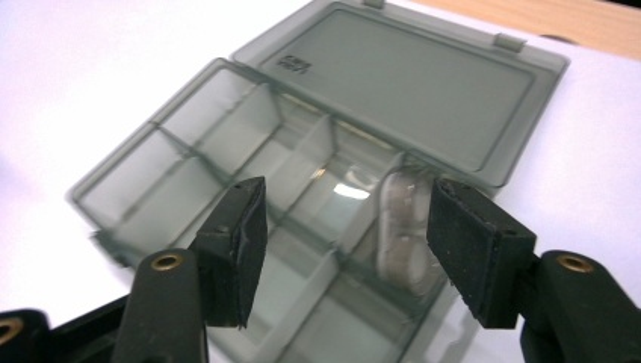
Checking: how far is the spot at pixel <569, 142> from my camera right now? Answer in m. 0.207
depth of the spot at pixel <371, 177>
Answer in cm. 21.3
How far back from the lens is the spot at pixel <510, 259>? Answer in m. 0.068
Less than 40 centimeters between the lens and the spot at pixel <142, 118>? yes
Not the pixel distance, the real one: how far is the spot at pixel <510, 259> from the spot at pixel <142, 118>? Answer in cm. 27.9
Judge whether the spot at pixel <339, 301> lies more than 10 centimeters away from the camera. yes
